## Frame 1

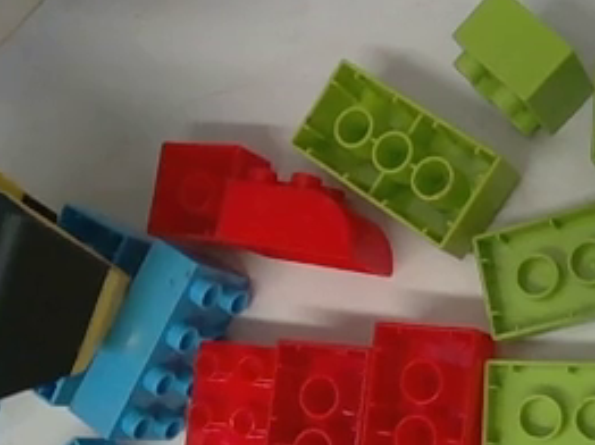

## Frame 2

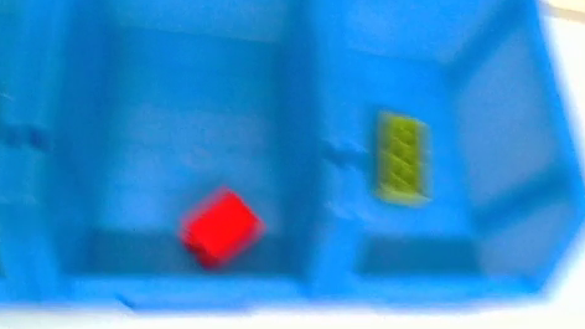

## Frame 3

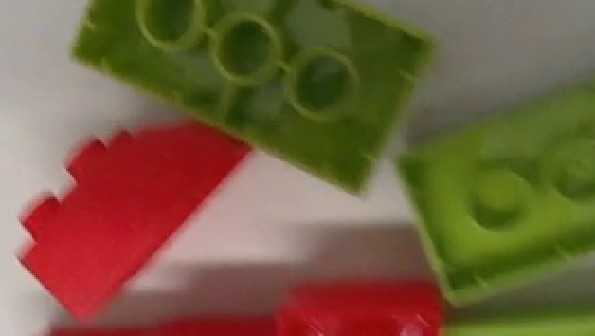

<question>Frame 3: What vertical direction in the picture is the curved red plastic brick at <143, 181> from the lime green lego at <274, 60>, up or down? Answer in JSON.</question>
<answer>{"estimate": "down"}</answer>
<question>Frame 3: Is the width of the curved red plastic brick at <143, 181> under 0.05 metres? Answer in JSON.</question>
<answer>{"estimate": true}</answer>
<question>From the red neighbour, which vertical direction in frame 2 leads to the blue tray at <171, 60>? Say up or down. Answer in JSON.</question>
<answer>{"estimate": "up"}</answer>
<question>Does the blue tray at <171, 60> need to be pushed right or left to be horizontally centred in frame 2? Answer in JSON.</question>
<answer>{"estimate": "right"}</answer>
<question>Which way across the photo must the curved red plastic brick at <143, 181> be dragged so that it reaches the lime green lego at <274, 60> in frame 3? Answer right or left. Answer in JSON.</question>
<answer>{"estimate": "right"}</answer>
